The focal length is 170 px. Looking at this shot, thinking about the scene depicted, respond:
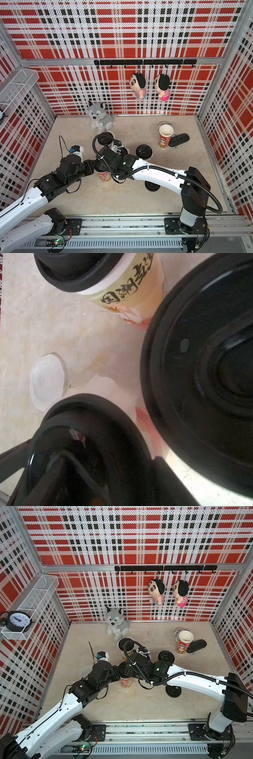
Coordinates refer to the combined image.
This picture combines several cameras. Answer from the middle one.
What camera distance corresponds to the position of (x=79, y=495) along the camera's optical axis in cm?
8.2

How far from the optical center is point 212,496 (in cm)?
22.4

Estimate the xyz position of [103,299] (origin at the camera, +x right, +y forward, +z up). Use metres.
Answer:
(-0.020, 0.139, 0.063)

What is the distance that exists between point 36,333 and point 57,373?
0.384ft

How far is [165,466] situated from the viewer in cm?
9.0

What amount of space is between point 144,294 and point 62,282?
7.8 cm

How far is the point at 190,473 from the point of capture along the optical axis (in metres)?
0.234

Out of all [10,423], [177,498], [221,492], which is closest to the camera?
[177,498]

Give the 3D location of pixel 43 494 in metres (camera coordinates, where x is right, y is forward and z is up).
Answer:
(-0.035, 0.067, -0.045)

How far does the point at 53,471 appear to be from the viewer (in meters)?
0.080

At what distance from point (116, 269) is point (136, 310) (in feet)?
0.211

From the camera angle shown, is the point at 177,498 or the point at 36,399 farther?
the point at 36,399

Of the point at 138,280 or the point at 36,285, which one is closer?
the point at 138,280

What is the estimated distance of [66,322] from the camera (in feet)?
1.097

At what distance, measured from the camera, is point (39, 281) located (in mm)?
374

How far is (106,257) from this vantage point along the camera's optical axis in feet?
0.335

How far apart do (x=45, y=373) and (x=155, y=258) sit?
301 mm
